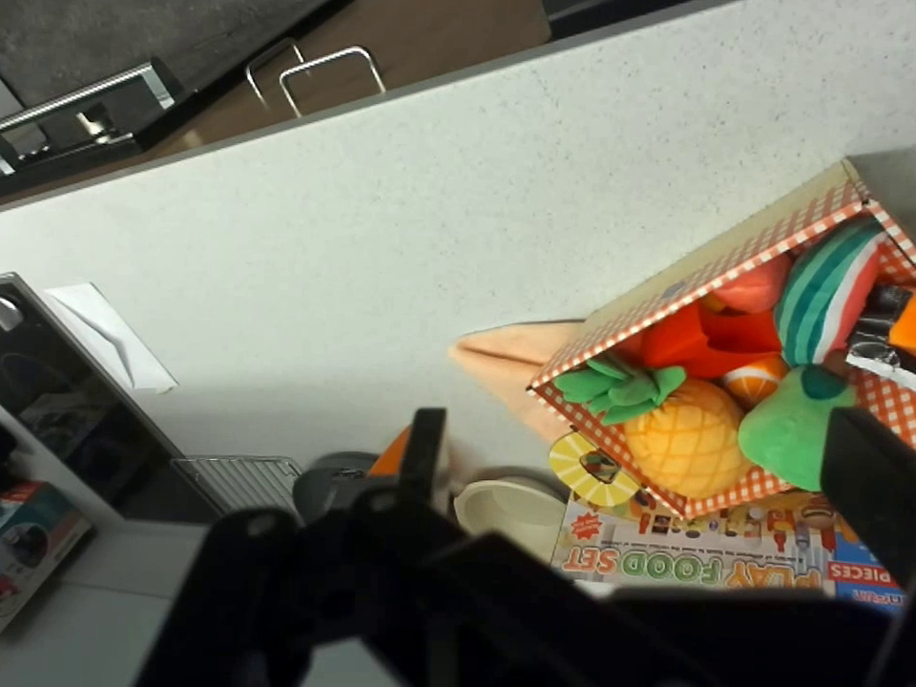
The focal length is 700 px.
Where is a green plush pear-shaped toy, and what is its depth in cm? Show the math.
Pixel: (784, 424)
Edges: (773, 474), (816, 366)
Apparent size = √((816 - 773)² + (474 - 366)²) = 116 px
True size ≈ 7.9 cm
Distance = focal length · true size / apparent size = 700 · 7.9 / 116 = 47.7 cm
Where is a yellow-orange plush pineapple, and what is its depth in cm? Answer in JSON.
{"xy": [688, 439], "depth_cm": 49.8}
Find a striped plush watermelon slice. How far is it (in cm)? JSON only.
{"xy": [822, 290], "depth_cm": 43.9}
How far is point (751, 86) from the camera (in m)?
0.431
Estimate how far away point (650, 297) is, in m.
0.494
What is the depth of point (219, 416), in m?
0.910
